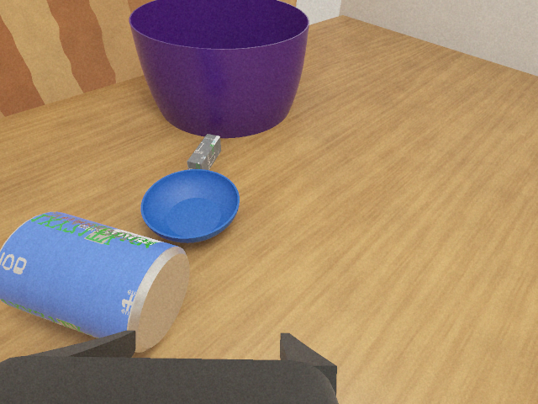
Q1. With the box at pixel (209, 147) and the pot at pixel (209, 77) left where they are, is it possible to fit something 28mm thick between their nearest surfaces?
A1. no

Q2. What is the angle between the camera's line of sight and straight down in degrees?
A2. 44

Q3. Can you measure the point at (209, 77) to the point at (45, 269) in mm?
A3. 249

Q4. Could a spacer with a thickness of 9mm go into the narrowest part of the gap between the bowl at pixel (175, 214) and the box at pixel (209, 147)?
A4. yes

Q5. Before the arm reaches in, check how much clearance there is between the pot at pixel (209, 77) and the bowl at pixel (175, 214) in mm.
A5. 90

